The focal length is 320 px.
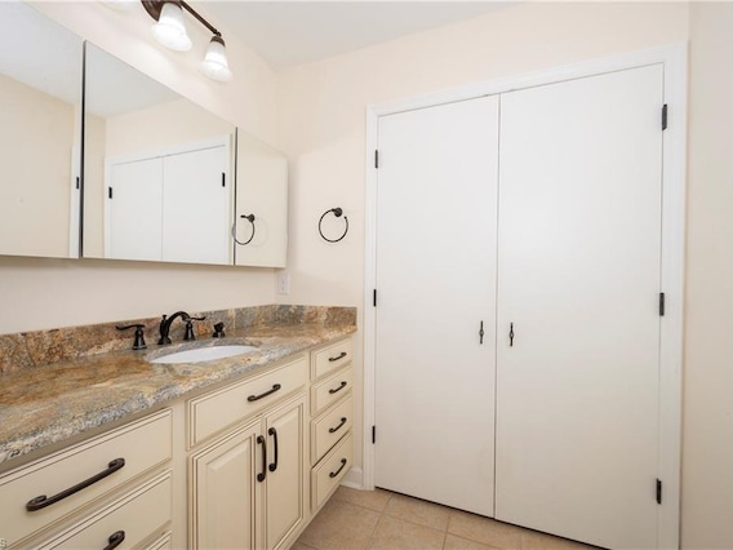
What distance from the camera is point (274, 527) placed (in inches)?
47.4

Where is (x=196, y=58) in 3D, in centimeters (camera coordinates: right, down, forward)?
(-84, -107, 158)

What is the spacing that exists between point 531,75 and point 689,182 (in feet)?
2.70

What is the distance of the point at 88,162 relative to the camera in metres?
1.10

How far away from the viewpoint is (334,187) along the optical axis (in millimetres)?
1960

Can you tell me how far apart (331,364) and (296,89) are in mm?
1750

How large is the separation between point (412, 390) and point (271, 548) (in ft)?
3.03

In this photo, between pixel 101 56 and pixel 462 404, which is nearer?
pixel 101 56

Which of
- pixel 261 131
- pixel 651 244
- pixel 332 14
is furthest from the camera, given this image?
pixel 261 131

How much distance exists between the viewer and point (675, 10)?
4.44 ft

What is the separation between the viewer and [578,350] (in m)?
1.49

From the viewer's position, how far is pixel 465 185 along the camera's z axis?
167 centimetres

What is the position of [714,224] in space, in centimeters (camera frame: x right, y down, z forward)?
(124, -18, 116)

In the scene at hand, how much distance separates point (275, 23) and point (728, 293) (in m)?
2.29

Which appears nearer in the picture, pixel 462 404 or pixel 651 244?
pixel 651 244

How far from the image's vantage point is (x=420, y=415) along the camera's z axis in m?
1.76

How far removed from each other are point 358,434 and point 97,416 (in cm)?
146

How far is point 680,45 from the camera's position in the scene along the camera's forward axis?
134cm

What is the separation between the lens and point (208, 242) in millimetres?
1603

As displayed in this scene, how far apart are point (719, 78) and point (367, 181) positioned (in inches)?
56.6

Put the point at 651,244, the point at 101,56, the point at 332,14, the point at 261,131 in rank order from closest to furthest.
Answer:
the point at 101,56 < the point at 651,244 < the point at 332,14 < the point at 261,131

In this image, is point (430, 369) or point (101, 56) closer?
point (101, 56)

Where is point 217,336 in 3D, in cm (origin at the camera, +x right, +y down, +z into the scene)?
(-74, 30, 158)
